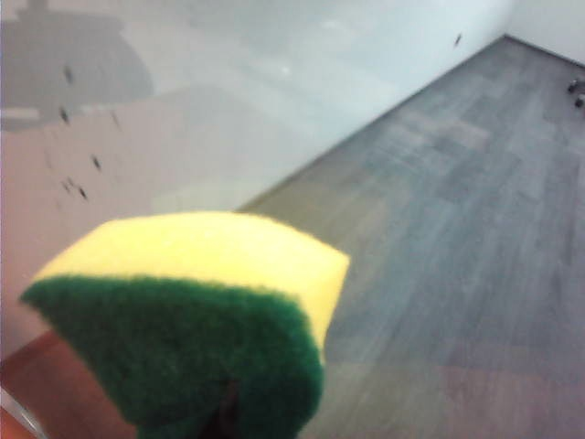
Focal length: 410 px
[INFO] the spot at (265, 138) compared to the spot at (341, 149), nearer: spot at (265, 138)
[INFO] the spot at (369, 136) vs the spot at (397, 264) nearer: spot at (397, 264)
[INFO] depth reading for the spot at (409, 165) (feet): 7
